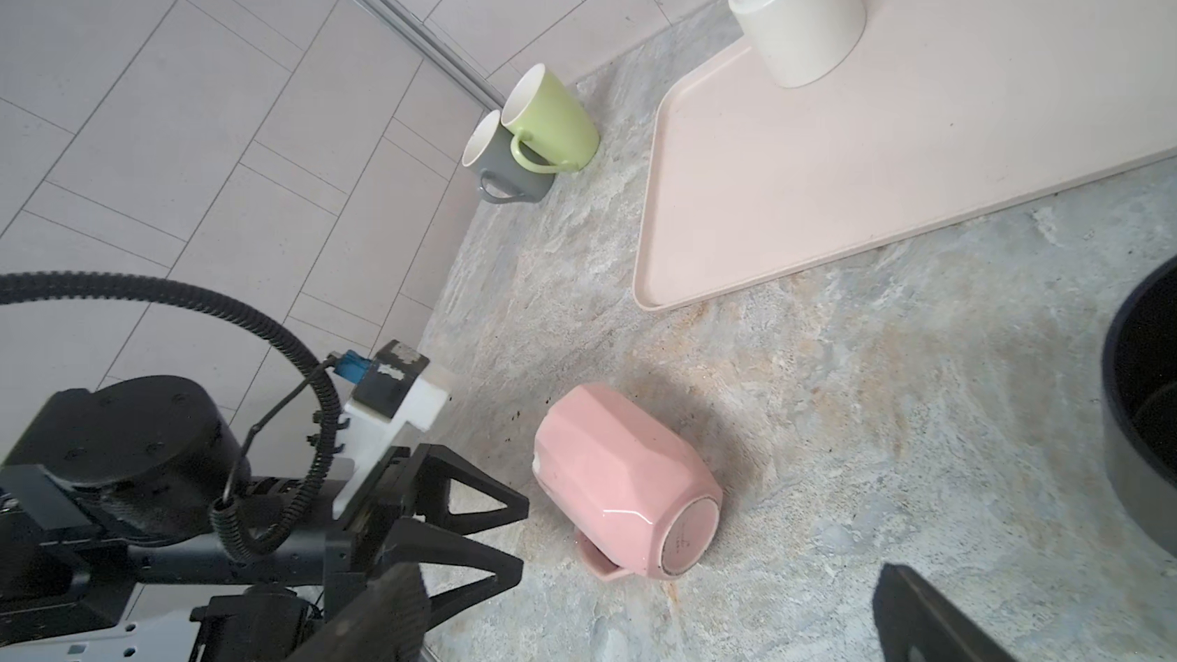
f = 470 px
If we cropped this photo down to only its right half, would the part of the beige tray located at (x=1092, y=21) still be in it?
Yes
If arms enter from the left and right edges of the photo and the nearer arm always does the grasp, should the left arm take the beige tray located at (x=1092, y=21)?
No
